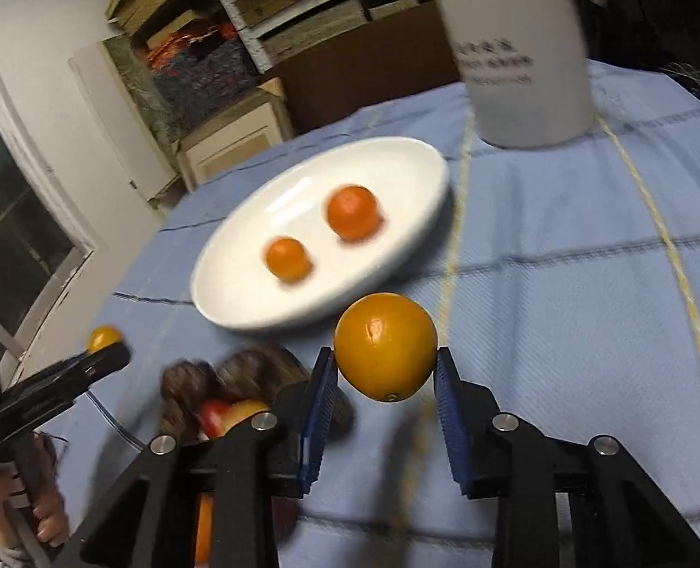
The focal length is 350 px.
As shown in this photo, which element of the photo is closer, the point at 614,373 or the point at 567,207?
the point at 614,373

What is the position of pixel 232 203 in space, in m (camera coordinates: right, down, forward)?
(-0.192, -0.128, 0.524)

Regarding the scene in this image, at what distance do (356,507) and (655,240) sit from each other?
0.762 feet

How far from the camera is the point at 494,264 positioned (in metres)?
0.21

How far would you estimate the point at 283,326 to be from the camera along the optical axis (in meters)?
0.22

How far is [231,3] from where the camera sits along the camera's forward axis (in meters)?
0.87

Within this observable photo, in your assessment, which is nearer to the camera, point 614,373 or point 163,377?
point 614,373

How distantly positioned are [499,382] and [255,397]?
0.13m

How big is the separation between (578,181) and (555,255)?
3.42 inches

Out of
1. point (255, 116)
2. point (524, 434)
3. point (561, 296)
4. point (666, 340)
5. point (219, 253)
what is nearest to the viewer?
point (524, 434)

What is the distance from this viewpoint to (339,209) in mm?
265

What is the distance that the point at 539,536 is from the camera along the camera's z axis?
0.04 m

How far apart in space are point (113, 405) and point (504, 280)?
0.41 metres

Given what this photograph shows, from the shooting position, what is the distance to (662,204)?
0.16 m

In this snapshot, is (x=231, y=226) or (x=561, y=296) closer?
(x=561, y=296)

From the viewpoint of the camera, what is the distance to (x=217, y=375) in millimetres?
222

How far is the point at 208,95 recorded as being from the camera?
1.26m

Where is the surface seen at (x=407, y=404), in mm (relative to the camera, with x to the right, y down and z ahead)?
(29, 64, 172)

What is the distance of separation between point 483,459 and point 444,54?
1.10 meters

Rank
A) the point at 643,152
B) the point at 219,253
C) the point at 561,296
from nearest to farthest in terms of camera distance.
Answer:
the point at 561,296 → the point at 643,152 → the point at 219,253

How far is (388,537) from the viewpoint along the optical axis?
127 millimetres

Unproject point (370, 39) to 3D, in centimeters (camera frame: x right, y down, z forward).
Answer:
(4.3, -76.5, 88.3)

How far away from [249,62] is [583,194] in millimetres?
1343
